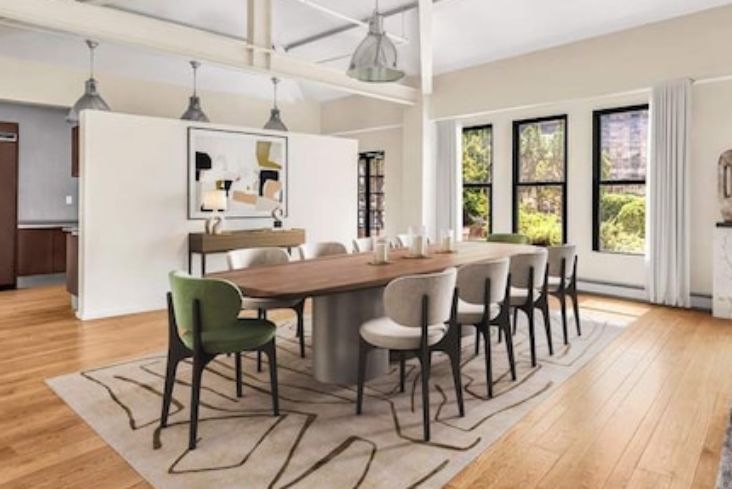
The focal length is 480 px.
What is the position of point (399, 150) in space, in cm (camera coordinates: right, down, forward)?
(63, -170, 851)

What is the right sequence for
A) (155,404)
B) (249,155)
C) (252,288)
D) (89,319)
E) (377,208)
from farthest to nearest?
1. (377,208)
2. (249,155)
3. (89,319)
4. (155,404)
5. (252,288)

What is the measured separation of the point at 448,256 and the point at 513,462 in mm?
1872

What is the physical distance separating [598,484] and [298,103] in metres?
8.74

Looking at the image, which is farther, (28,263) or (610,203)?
(28,263)

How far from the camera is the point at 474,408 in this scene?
2.88 metres

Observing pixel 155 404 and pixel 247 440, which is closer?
pixel 247 440

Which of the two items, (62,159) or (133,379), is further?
(62,159)

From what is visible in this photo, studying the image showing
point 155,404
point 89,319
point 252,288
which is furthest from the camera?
point 89,319

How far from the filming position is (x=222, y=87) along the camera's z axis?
856 cm

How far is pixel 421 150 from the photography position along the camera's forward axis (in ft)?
25.3

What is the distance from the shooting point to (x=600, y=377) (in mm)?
3291

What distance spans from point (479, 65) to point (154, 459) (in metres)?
6.38

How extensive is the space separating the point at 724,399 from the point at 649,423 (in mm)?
691

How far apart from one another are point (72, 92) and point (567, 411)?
7590 mm

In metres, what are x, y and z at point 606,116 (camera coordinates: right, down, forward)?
(3.15, -1.67, 5.88)

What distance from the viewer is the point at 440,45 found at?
674 cm

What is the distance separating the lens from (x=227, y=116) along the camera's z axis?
8.73m

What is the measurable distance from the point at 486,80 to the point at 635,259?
128 inches

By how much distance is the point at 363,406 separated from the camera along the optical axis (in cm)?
295

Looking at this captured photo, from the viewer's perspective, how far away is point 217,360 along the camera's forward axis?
12.7 ft

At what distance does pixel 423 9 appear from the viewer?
5.30 metres

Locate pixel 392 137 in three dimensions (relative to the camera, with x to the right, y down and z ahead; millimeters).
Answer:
(510, -1967, 8601)
